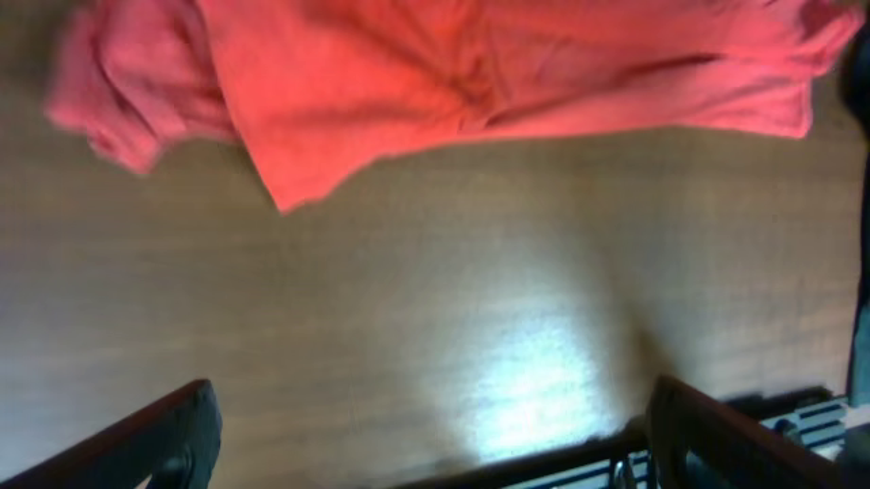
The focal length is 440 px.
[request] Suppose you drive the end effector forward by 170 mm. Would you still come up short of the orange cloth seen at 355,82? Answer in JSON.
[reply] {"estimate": true}
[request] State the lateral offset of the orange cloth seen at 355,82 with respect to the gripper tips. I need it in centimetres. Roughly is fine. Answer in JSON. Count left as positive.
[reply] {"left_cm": 5}
